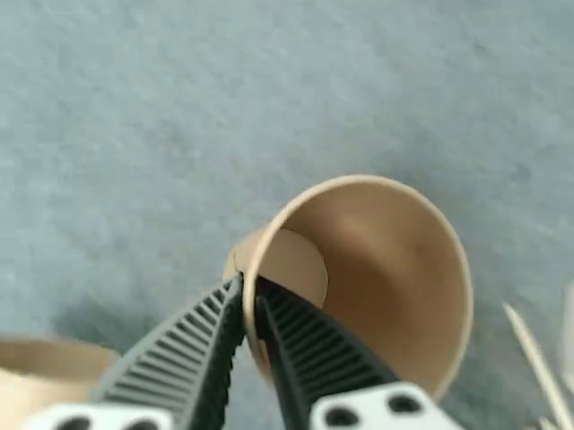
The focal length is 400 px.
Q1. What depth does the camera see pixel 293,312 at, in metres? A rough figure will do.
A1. 0.11m

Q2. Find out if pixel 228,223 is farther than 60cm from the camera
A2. No

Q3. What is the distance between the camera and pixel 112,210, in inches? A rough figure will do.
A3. 10in

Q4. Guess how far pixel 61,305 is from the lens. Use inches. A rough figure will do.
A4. 9in

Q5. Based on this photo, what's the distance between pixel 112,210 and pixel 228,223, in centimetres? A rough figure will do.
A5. 7cm

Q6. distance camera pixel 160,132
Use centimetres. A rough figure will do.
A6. 27cm

